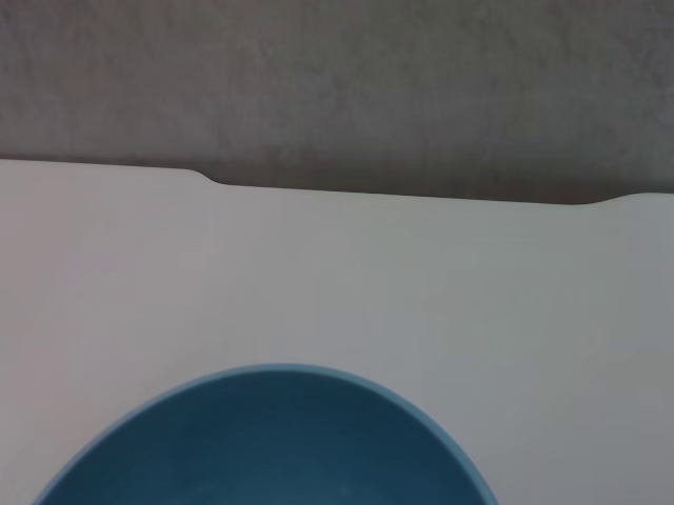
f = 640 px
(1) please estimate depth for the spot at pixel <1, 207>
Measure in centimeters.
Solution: 58.4 centimeters.
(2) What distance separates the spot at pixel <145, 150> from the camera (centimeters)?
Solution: 63.2 centimeters.
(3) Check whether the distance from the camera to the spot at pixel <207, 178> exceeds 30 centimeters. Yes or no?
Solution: Yes.
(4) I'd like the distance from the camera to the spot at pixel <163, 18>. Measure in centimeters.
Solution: 54.1 centimeters.
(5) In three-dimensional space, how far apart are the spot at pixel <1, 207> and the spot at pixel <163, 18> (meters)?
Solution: 0.227 meters.
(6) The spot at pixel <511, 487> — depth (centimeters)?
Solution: 29.7 centimeters.
